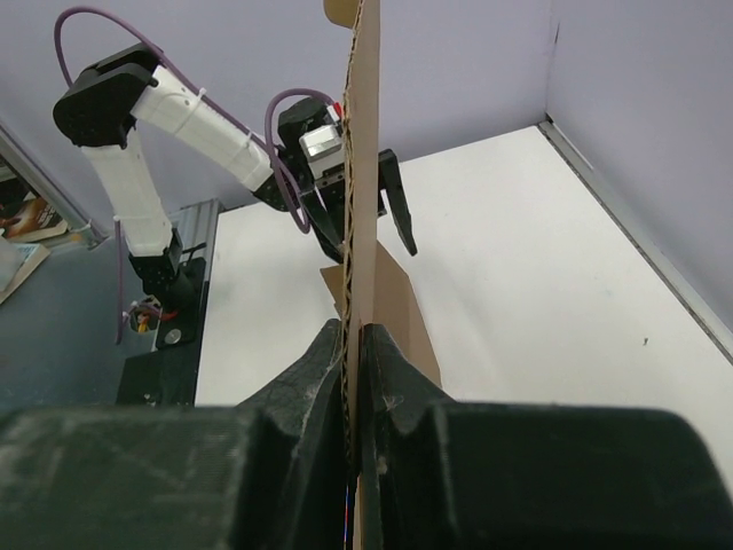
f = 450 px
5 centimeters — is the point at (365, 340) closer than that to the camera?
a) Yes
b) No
b
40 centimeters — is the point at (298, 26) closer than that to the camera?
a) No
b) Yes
a
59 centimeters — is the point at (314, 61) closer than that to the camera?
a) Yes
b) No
b
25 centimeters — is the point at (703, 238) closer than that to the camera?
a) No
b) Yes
a
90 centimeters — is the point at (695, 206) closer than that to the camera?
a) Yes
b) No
a
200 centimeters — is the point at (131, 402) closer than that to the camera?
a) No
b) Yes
b
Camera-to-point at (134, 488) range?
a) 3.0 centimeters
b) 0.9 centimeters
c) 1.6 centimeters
a
